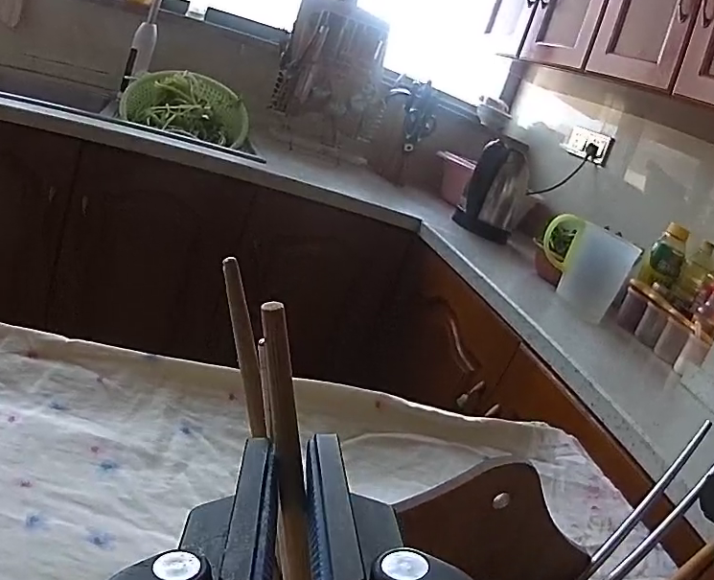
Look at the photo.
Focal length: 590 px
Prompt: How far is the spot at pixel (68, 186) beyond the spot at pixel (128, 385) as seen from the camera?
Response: The spot at pixel (68, 186) sits deeper in the scene than the spot at pixel (128, 385), by 61.1 cm.

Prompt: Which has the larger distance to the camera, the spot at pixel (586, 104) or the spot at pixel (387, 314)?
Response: Between the spot at pixel (387, 314) and the spot at pixel (586, 104), the one that lies farther from the camera is the spot at pixel (586, 104).

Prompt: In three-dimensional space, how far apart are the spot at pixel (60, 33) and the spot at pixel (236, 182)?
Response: From the spot at pixel (60, 33) to the spot at pixel (236, 182) it is 76.3 cm.

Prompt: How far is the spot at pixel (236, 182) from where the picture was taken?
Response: Looking through the camera, the spot at pixel (236, 182) is about 112.9 cm away.

